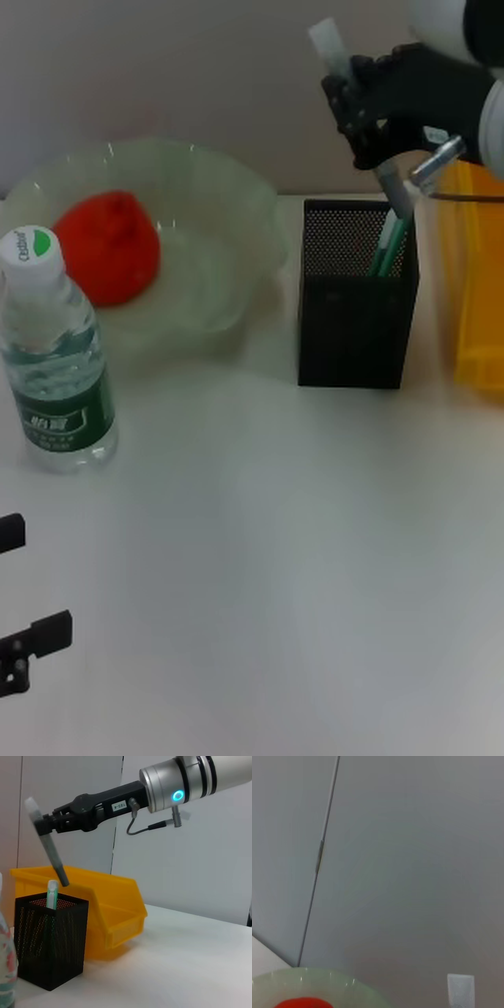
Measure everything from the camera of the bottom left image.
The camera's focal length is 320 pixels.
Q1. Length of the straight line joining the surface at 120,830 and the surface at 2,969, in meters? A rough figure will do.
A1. About 0.76 m, straight-line.

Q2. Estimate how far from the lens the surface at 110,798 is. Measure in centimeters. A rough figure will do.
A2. About 39 cm.

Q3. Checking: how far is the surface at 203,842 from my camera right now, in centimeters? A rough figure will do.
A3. Maybe 88 cm.

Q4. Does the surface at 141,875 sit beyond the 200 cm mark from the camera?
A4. no

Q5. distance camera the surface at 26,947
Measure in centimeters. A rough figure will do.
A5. Approximately 42 cm.

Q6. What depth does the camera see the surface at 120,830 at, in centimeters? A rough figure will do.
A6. It's roughly 95 cm from the lens.

